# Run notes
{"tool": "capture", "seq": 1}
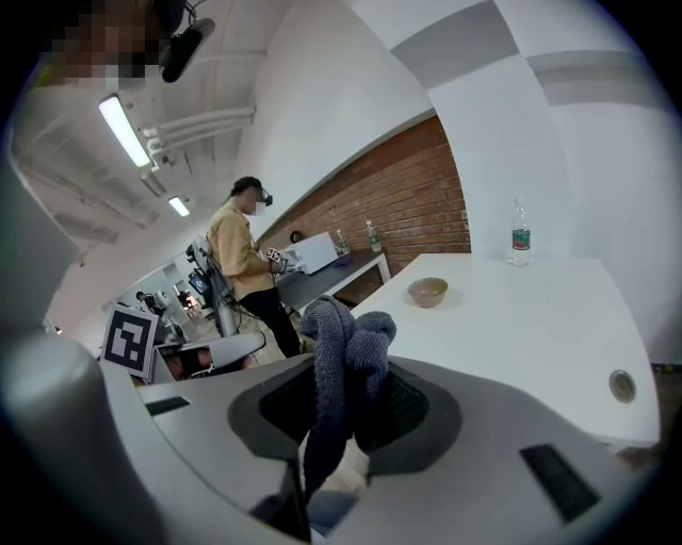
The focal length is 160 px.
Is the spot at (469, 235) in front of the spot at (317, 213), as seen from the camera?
Yes
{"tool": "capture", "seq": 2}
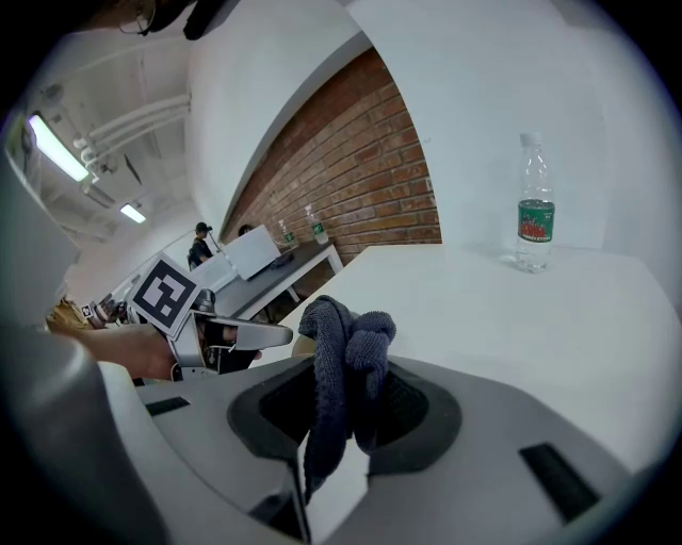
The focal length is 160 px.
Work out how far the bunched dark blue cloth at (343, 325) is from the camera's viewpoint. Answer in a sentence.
In this image, the depth of the bunched dark blue cloth at (343, 325) is roughly 9.8 cm.
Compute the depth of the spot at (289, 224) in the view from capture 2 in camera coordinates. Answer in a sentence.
The z-distance from the camera to the spot at (289, 224) in the view from capture 2 is 114.5 cm.
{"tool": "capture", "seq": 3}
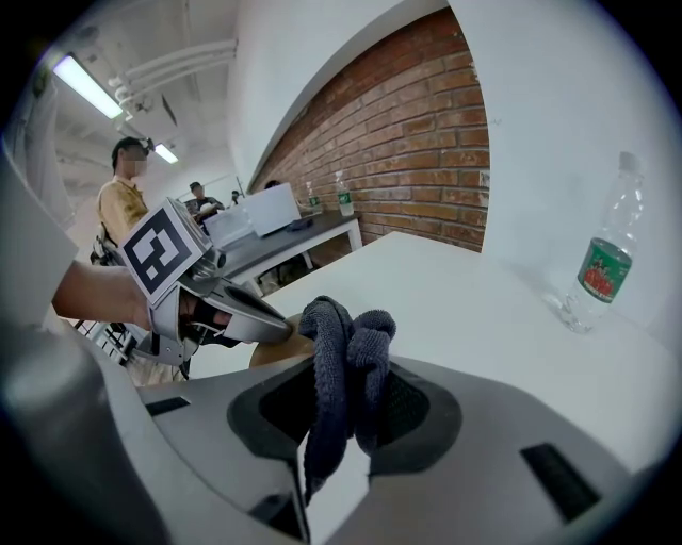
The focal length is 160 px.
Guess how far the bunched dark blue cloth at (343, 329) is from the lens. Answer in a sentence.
Seen from the camera, the bunched dark blue cloth at (343, 329) lies at a depth of 9.6 cm.
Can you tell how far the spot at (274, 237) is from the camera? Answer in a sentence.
Looking through the camera, the spot at (274, 237) is about 81.3 cm away.
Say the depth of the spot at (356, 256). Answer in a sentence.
Measured from the camera, the spot at (356, 256) is 39.0 cm away.
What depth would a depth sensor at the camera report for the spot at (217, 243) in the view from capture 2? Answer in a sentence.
The estimated depth of the spot at (217, 243) in the view from capture 2 from the camera is 335.3 cm.
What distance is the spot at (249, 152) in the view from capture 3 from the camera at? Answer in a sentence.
From the look of it, the spot at (249, 152) in the view from capture 3 is 156.1 cm from the camera.
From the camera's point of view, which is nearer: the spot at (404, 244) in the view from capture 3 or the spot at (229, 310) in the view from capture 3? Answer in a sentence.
The nearer to the camera, of the spot at (404, 244) in the view from capture 3 and the spot at (229, 310) in the view from capture 3, is the spot at (229, 310) in the view from capture 3.
